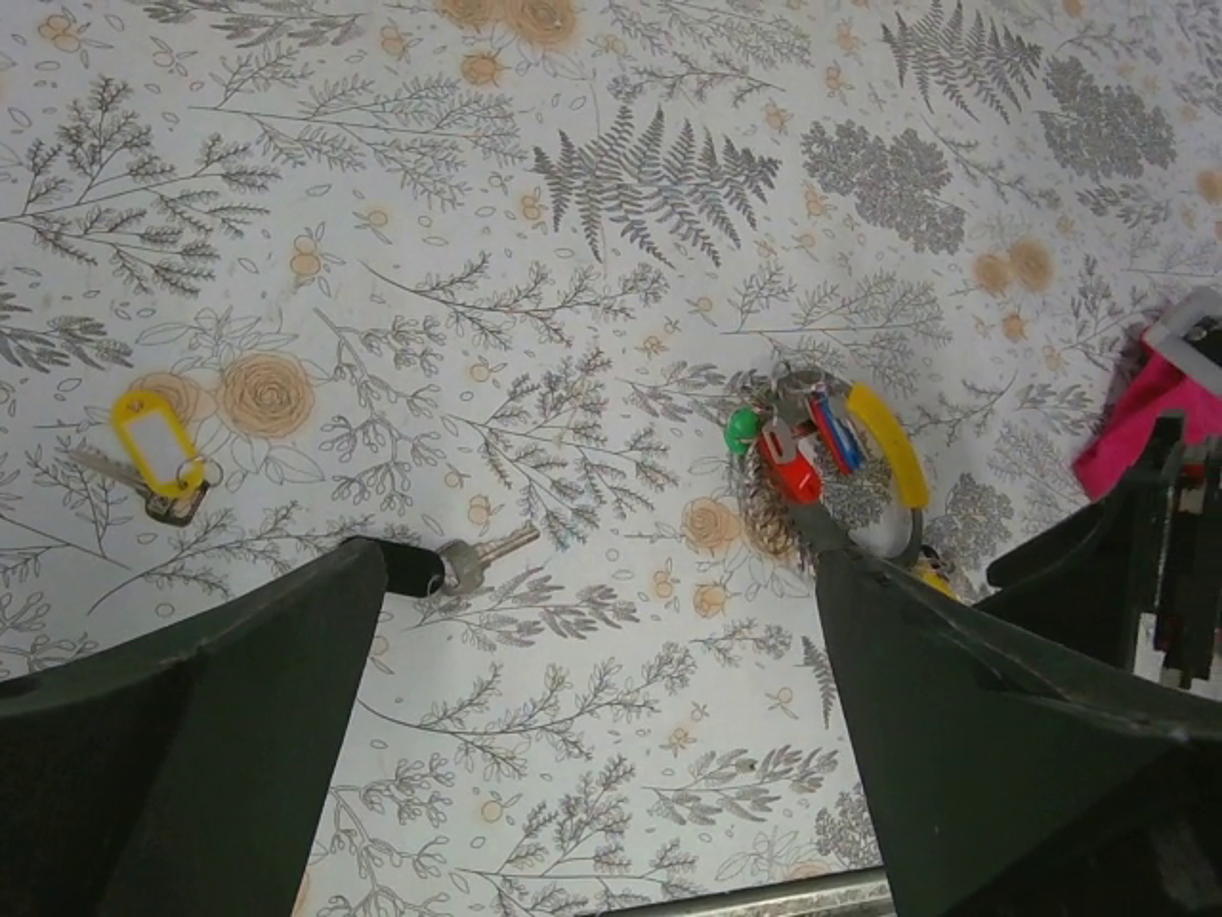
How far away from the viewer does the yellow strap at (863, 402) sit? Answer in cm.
~41.8 cm
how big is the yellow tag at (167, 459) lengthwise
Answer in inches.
~2.0 in
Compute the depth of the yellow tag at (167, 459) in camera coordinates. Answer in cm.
~30.6 cm
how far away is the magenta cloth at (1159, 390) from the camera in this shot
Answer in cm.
~49.5 cm
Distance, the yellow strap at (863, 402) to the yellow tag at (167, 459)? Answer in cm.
~34.7 cm
